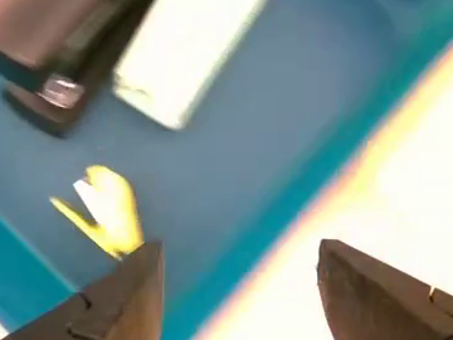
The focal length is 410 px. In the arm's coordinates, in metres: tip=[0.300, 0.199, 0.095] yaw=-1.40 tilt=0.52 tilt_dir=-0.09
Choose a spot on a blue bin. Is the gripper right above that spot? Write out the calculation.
Blue bin: pixel (297, 139)
Spot straight below the gripper: (193, 249)
Error right in the image ~ 0.054 m
Error up in the image ~ 0.056 m
Image right, in the arm's axes = (cos(yaw), sin(yaw)) = (cos(-1.40), sin(-1.40)) = (0.170, -0.985)
Image up, in the arm's axes = (-sin(yaw), cos(yaw)) = (0.985, 0.170)
Move = error right * image right + error up * image up = 0.054 * (0.170, -0.985) + 0.056 * (0.985, 0.170) = (0.064, -0.044) m
Goal = tip + move = (0.300, 0.199) + (0.064, -0.044) = (0.364, 0.155) m
Distance to move = sqrt(0.064**2 + (-0.044)**2) = 0.078 m
Lined up (within 0.02 m)? 0.078 >= 0.02, so no
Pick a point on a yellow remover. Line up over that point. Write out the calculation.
Yellow remover: pixel (105, 208)
Spot straight below the gripper: (193, 249)
Error right in the image ~ -0.041 m
Error up in the image ~ 0.018 m
Image right, in the arm's axes = (cos(yaw), sin(yaw)) = (cos(-1.40), sin(-1.40)) = (0.170, -0.985)
Image up, in the arm's axes = (-sin(yaw), cos(yaw)) = (0.985, 0.170)
Move = error right * image right + error up * image up = -0.041 * (0.170, -0.985) + 0.018 * (0.985, 0.170) = (0.011, 0.043) m
Goal = tip + move = (0.300, 0.199) + (0.011, 0.043) = (0.311, 0.242) m
Distance to move = sqrt(0.011**2 + 0.043**2) = 0.044 m
Lined up to begin with (within 0.02 m)? 0.044 >= 0.02, so no
